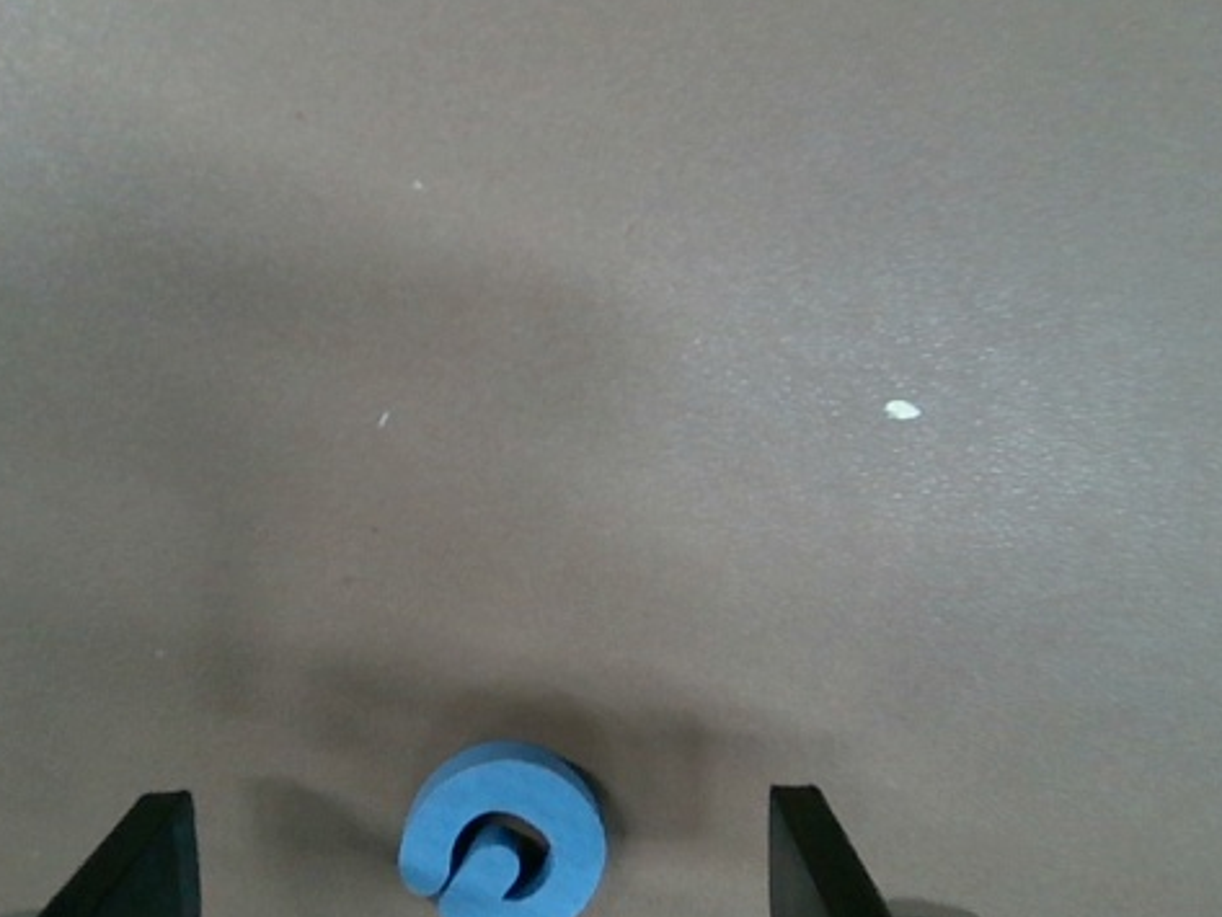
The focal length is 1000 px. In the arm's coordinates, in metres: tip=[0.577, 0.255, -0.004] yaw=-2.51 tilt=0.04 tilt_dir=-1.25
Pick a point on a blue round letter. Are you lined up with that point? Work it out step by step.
Blue round letter: at (502, 848)
Spot straight below the gripper: (482, 809)
Error right in the image ≈ 0.004 m
Error up in the image ≈ -0.003 m
Image right, in the arm's axes = (cos(yaw), sin(yaw)) = (cos(-2.51), sin(-2.51)) = (-0.807, -0.590)
Image up, in the arm's axes = (-sin(yaw), cos(yaw)) = (0.590, -0.807)
Move = error right × image right + error up × image up = 0.004 × (-0.807, -0.590) + (-0.003) × (0.590, -0.807) = (-0.005, 0.000) m
Goal = tip + move = (0.577, 0.255) + (-0.005, 0.000) = (0.572, 0.255) m
Length of the move = √((-0.005)² + 0.000²) = 0.005 m
Lined up (within 0.02 m)? 0.005 < 0.02, so yes
